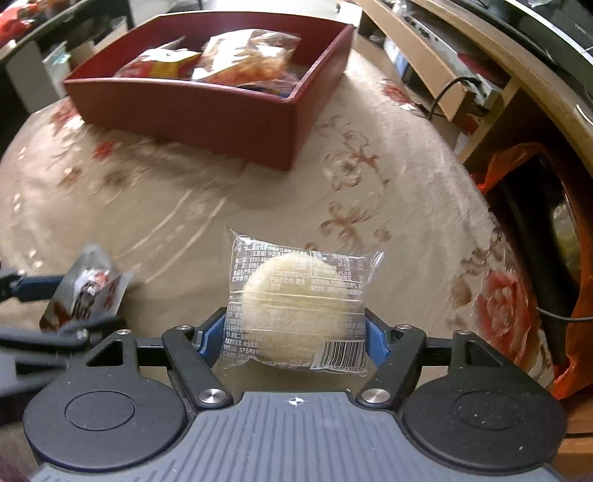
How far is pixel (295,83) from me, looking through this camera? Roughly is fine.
19 centimeters.
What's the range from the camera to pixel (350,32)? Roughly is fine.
21 centimeters.
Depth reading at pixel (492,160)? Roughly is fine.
28 centimeters.
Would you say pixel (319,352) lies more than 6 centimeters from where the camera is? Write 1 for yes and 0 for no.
1
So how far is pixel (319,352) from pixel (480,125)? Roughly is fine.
36 centimeters.
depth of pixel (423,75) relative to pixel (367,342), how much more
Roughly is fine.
21 centimeters.
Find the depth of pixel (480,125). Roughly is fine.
28 centimeters.
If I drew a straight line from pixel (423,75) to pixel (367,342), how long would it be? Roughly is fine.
40 centimeters.
